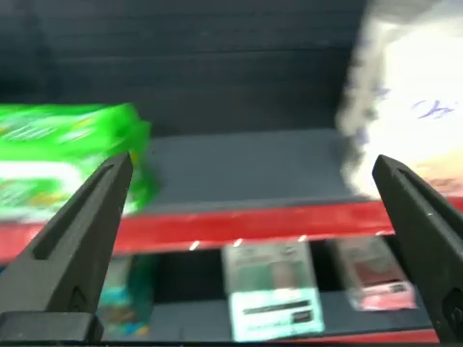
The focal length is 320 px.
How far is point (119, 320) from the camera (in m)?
0.596
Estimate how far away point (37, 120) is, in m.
0.284
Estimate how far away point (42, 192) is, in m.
0.287
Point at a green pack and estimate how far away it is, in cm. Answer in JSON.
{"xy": [29, 165], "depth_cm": 26.9}
